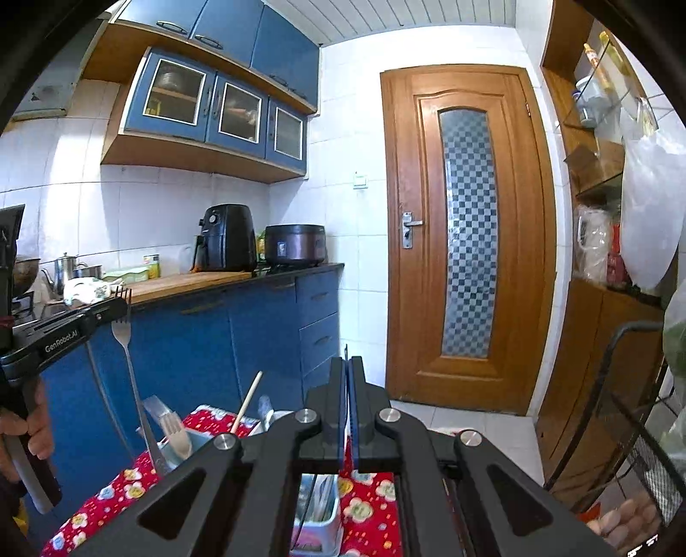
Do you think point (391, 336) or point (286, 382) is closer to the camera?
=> Point (286, 382)
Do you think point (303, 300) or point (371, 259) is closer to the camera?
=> Point (303, 300)
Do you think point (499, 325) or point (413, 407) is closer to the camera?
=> Point (499, 325)
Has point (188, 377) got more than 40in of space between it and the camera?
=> No
